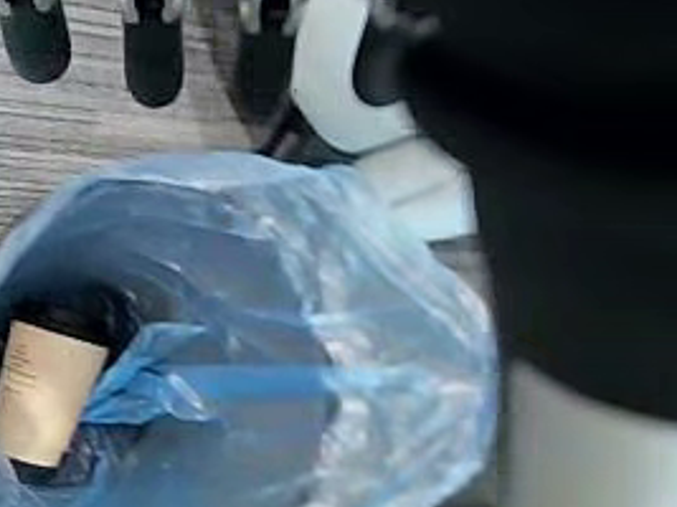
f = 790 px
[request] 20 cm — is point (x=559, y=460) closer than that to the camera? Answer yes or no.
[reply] yes
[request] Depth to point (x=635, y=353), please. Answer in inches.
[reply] Maybe 2.5 in.
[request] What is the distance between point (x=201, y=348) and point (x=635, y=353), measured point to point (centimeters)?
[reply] Around 50.0 cm.
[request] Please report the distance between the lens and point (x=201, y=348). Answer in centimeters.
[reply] That's 54.6 cm.
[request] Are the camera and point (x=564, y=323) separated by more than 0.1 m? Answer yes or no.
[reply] no
